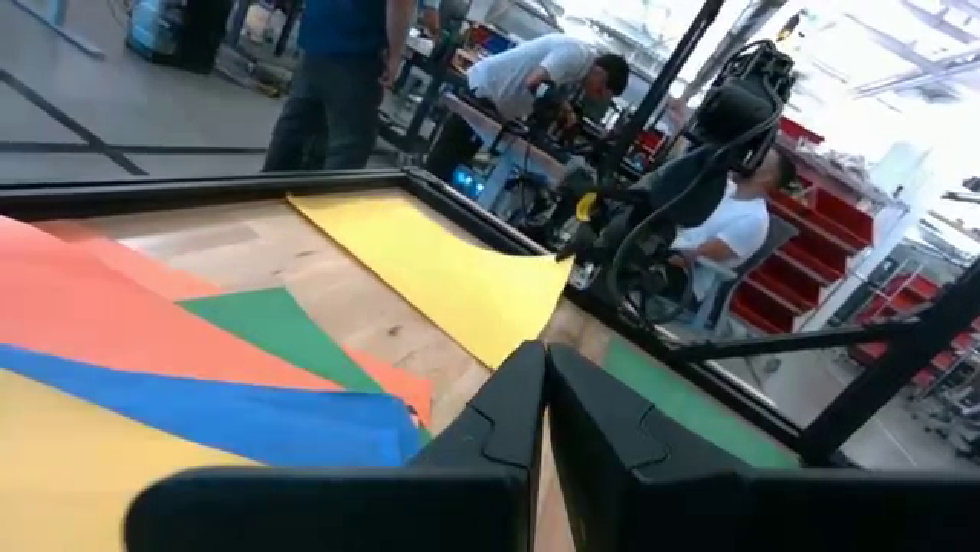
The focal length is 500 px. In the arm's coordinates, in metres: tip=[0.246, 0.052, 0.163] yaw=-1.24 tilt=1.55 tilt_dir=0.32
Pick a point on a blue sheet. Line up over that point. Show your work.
Blue sheet: pixel (287, 428)
Going straight down, the gripper lands: below the image
Gap right in the image ≈ -0.051 m
Gap up in the image ≈ 0.131 m
Image right, in the arm's axes = (cos(yaw), sin(yaw)) = (cos(-1.24), sin(-1.24)) = (0.325, -0.946)
Image up, in the arm's axes = (-sin(yaw), cos(yaw)) = (0.946, 0.325)
Move = gap right × image right + gap up × image up = -0.051 × (0.325, -0.946) + 0.131 × (0.946, 0.325) = (0.107, 0.091) m
Goal = tip + move = (0.246, 0.052) + (0.107, 0.091) = (0.353, 0.143) m
Length of the move = √(0.107² + 0.091²) = 0.140 m
Lined up before moving (within 0.02 m)? 0.140 ≥ 0.02, so no
